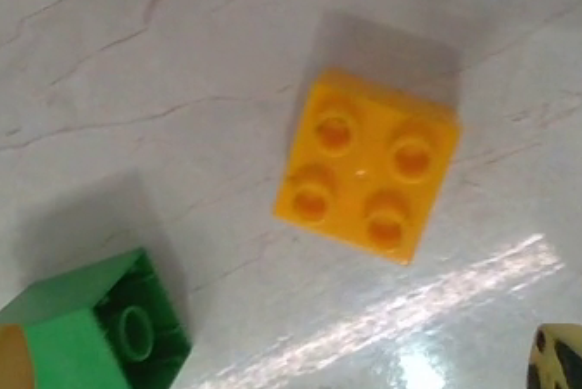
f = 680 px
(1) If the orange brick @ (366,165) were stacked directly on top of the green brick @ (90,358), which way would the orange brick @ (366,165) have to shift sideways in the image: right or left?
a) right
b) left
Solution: b
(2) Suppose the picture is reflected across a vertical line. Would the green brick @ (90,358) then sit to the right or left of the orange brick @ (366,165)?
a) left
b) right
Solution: b
